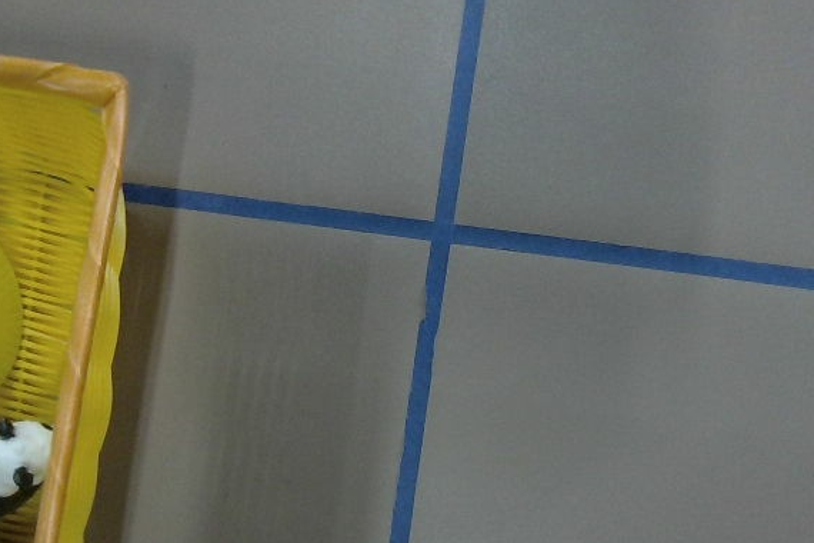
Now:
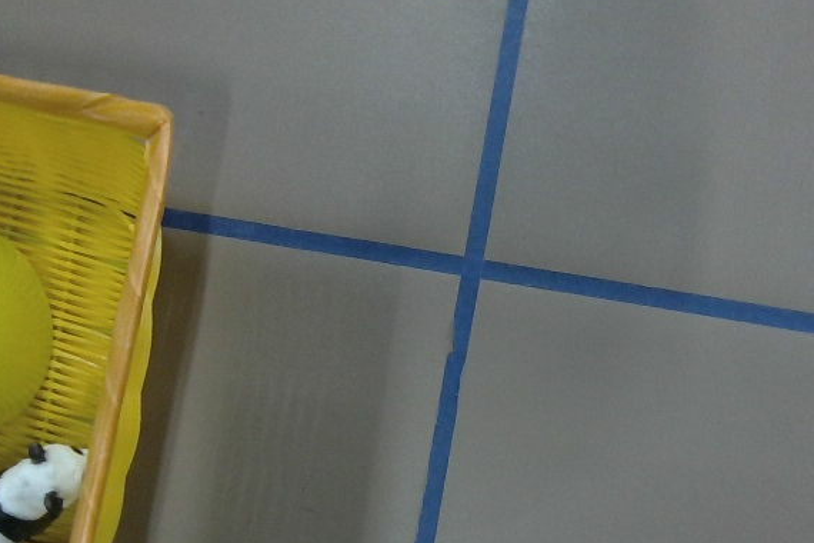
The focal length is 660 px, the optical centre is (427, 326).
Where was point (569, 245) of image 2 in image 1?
[539, 206]
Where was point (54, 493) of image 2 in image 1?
[24, 469]
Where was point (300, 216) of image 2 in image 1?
[267, 186]
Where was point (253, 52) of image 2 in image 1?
[215, 22]
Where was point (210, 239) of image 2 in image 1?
[178, 213]
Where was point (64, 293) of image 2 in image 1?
[33, 272]
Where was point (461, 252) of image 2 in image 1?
[431, 217]
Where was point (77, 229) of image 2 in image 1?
[44, 207]
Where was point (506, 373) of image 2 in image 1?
[480, 338]
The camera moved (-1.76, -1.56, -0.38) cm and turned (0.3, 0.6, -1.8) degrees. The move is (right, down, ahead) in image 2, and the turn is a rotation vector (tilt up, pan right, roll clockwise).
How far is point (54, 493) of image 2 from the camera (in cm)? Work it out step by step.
Same point in image 1: (24, 469)
Lens distortion: small
Without the rotation = (24, 469) rotated by (-0.3, -0.6, 1.8) degrees = (10, 461)
Shift in x = 10 - 54 = -44 px
Pixels from centre = 10 - 427 = -417 px
Depth = (focal length * move right - pixels from centre * move ahead) / shift = (660 * (-1.76) - (-417) * (-0.38)) / (-44) = (-1161.6 - 158.46) / (-44) = -1320.06 / (-44) = 30.0 cm
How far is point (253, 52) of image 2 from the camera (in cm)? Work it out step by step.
Same point in image 1: (215, 22)
Lens distortion: small
Without the rotation = (215, 22) rotated by (-0.3, -0.6, 1.8) degrees = (217, 19)
Shift in x = 217 - 253 = -36 px
Pixels from centre = 217 - 427 = -210 px
Depth = (focal length * move right - pixels from centre * move ahead) / shift = (660 * (-1.76) - (-210) * (-0.38)) / (-36) = (-1161.6 - 79.8) / (-36) = -1241.4 / (-36) = 34.5 cm
